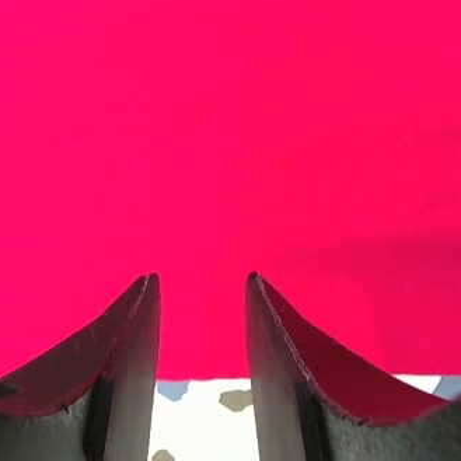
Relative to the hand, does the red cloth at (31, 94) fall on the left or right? left
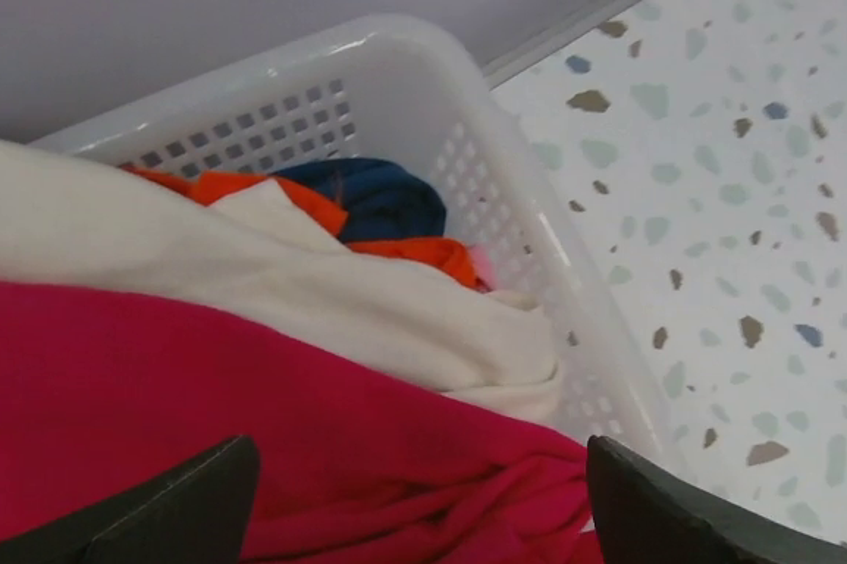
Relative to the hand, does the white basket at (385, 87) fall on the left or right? left
